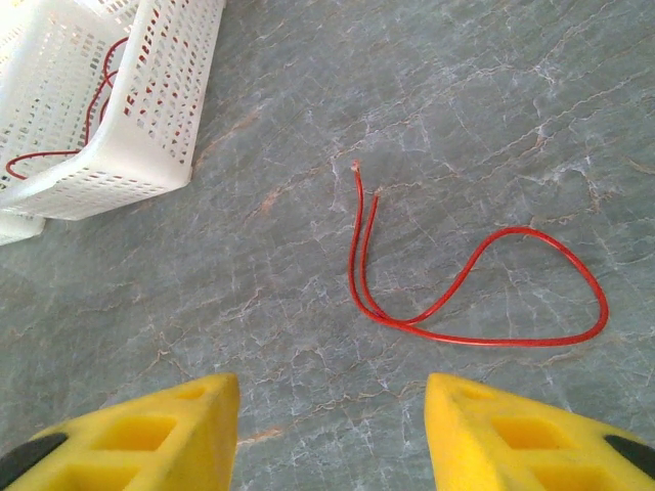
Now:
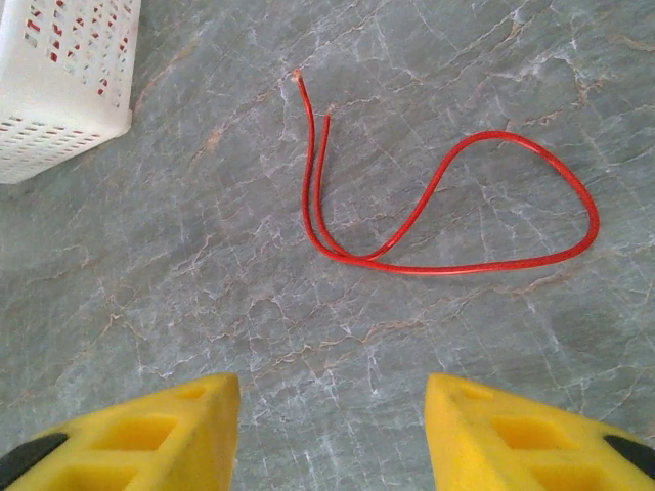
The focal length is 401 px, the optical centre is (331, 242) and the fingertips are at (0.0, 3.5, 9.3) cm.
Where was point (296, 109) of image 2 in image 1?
[345, 185]
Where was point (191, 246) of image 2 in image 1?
[242, 295]
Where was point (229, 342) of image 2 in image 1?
[273, 386]
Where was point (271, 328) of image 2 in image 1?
[313, 377]
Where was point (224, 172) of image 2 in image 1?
[276, 232]
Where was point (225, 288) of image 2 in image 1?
[272, 337]
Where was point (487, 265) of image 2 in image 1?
[512, 339]
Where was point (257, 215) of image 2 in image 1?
[305, 273]
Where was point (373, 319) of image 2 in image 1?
[408, 377]
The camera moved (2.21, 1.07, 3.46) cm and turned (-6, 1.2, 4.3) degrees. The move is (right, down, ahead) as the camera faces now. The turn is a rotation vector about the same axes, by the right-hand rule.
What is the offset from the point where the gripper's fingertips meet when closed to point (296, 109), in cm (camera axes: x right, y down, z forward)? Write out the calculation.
Same point in image 1: (345, 185)
Lens distortion: small
Without the rotation = (345, 185) rotated by (6, -1.2, -4.3) degrees = (331, 141)
Disparity in x = 331 - 296 = 35 px
Pixels from centre = 331 - 331 = 0 px
Depth = (focal length * move right - pixels from centre * move ahead) / disparity = (401 * 2.21 - 0 * 3.46) / 35 = (886.21 - 0) / 35 = 886.21 / 35 = 25.3 cm
Right of the camera = (x - centre x) * depth / focal length = (296 - 331) * 25.3 / 401 = -2.2 cm
Down from the camera = (y - centre y) * depth / focal length = (109 - 242) * 25.3 / 401 = -8.4 cm
Offset = (right, down, depth) - fingertips = (-2.2, -8.4, 25.3) - (0.0, 3.5, 9.3) = (-2.2, -11.9, 16.0) cm
Between the fingers? no
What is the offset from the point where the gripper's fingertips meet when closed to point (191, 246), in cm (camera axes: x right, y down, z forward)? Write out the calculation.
Same point in image 1: (242, 295)
Lens distortion: small
Without the rotation = (242, 295) rotated by (6, -1.2, -4.3) degrees = (237, 260)
Disparity in x = 237 - 191 = 46 px
Pixels from centre = 237 - 331 = -94 px
Depth = (focal length * move right - pixels from centre * move ahead) / disparity = (401 * 2.21 - (-94) * 3.46) / 46 = (886.21 - (-325.24)) / 46 = 1211.45 / 46 = 26.3 cm
Right of the camera = (x - centre x) * depth / focal length = (191 - 331) * 26.3 / 401 = -9.2 cm
Down from the camera = (y - centre y) * depth / focal length = (246 - 242) * 26.3 / 401 = 0.3 cm
Offset = (right, down, depth) - fingertips = (-9.2, 0.3, 26.3) - (0.0, 3.5, 9.3) = (-9.2, -3.2, 17.0) cm
Between the fingers? no
